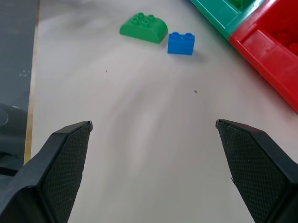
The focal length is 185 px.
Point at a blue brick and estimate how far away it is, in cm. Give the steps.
Pixel: (181, 42)
Endpoints: (168, 42), (194, 44)
Apparent span = sqrt((194 - 168)**2 + (44 - 42)**2) = 26 px
Real span ~ 3.1 cm
Depth = focal length * real span / apparent span = 185 * 3.1 / 26 = 22.1 cm
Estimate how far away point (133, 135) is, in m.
0.178
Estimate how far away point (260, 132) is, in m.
0.075
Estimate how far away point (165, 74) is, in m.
0.225
